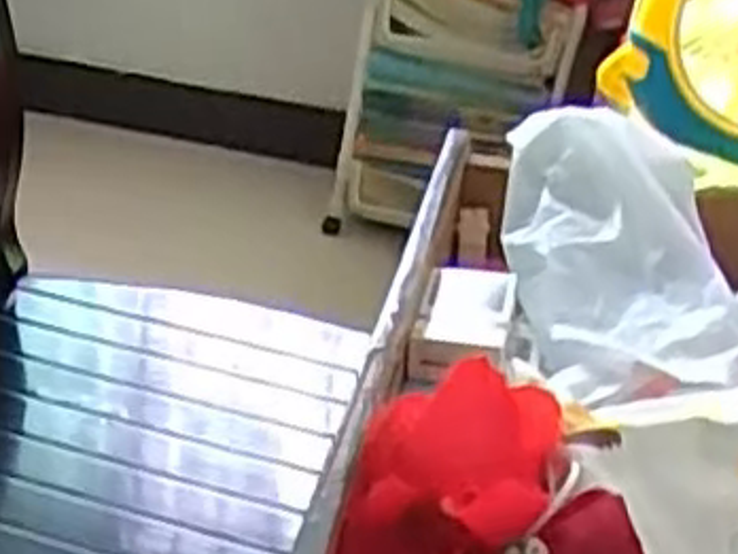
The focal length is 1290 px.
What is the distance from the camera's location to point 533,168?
75.7 cm

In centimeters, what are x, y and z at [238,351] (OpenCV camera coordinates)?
(-10.7, 6.0, 104.9)

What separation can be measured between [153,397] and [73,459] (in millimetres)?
104

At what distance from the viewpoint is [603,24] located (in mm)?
1893

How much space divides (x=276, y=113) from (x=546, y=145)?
1.385m

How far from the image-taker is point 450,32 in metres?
1.883

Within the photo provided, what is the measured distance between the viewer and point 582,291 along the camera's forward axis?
0.698m

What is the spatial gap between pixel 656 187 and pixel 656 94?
0.525 meters

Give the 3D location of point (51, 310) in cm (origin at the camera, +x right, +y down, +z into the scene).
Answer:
(-26.6, 2.8, 106.1)

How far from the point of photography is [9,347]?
3.357 ft

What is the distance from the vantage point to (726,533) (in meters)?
0.508

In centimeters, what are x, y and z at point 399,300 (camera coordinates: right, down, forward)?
(1.4, 1.1, 62.6)

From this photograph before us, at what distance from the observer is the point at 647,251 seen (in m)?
0.716

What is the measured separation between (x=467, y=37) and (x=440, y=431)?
139.9cm

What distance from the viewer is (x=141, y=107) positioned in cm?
222.3

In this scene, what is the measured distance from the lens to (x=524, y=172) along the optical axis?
0.757m
